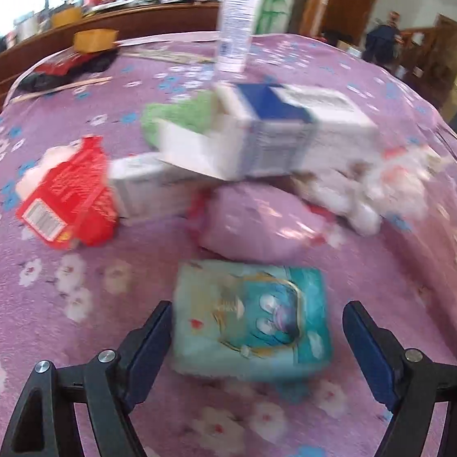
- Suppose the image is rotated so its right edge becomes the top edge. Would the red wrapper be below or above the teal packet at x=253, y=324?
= below
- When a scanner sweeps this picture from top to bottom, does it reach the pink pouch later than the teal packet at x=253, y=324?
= no
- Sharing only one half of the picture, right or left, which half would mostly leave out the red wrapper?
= right
